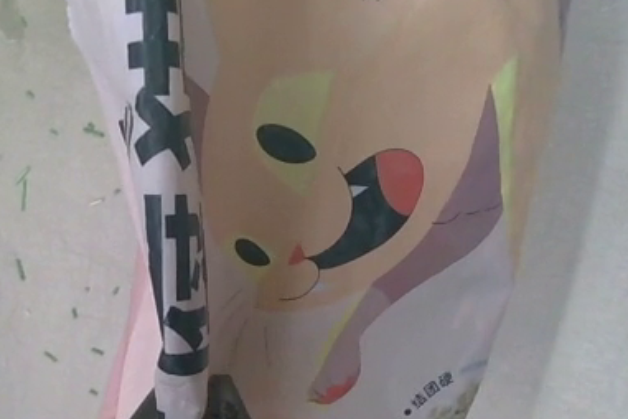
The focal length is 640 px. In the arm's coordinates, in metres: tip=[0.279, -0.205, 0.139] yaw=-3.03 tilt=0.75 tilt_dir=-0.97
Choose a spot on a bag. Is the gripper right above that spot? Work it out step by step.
Bag: at (323, 56)
Spot straight below the gripper: (330, 291)
Error right in the picture ≈ 0.025 m
Error up in the picture ≈ 0.074 m
Picture right, in the arm's axes = (cos(yaw), sin(yaw)) = (cos(-3.03), sin(-3.03)) = (-0.994, -0.111)
Picture up, in the arm's axes = (-sin(yaw), cos(yaw)) = (0.111, -0.994)
Move = error right * picture right + error up * picture up = 0.025 * (-0.994, -0.111) + 0.074 * (0.111, -0.994) = (-0.017, -0.076) m
Goal = tip + move = (0.279, -0.205) + (-0.017, -0.076) = (0.262, -0.281) m
Distance to move = sqrt((-0.017)^2 + (-0.076)^2) = 0.078 m
Lined up (within 0.02 m)? 0.078 >= 0.02, so no
